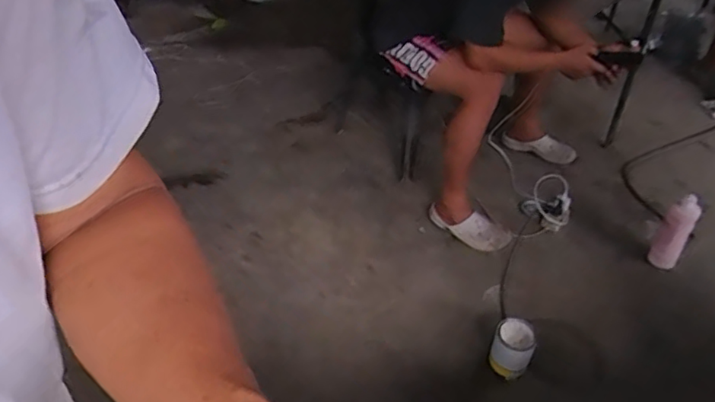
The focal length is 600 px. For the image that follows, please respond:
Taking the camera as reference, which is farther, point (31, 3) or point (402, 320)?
point (402, 320)

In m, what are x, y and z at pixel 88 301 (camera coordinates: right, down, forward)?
(-0.139, 0.052, 0.311)

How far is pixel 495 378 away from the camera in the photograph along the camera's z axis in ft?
5.015

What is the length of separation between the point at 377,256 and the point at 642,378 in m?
0.778

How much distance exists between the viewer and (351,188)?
2.098 m

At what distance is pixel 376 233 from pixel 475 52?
62.5 cm

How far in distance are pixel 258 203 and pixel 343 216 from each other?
0.947ft

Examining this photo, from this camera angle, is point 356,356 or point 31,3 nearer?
point 31,3

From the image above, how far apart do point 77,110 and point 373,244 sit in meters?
1.569

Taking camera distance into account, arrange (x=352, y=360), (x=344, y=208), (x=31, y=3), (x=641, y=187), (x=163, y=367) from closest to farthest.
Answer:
(x=31, y=3)
(x=163, y=367)
(x=352, y=360)
(x=344, y=208)
(x=641, y=187)

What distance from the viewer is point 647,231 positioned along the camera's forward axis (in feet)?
6.528

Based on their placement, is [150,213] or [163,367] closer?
[163,367]

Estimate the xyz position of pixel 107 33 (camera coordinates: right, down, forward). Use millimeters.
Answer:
(-130, -87, 312)

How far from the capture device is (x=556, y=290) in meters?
1.858

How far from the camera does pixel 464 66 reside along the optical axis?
1657mm

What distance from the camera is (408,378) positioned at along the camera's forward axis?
56.43 inches

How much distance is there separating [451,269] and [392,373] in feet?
1.547

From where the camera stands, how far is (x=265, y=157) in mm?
2117

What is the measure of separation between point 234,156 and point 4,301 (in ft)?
6.243

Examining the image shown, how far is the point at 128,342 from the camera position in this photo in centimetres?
29.4

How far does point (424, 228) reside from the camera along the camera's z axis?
6.378 ft

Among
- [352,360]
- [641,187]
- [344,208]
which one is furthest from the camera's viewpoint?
[641,187]

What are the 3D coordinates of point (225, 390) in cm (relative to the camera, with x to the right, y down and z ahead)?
(-6.1, 8.7, 27.5)
